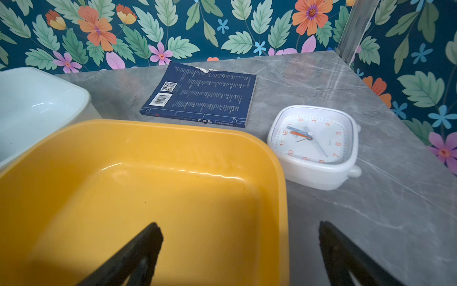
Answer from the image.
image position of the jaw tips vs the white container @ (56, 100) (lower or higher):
lower
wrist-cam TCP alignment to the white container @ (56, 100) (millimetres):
left: 334, then up: 16
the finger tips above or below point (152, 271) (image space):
above
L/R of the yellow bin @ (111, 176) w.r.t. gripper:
left
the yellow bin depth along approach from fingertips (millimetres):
101
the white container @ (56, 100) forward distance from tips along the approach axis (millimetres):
227
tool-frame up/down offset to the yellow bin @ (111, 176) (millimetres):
down: 43
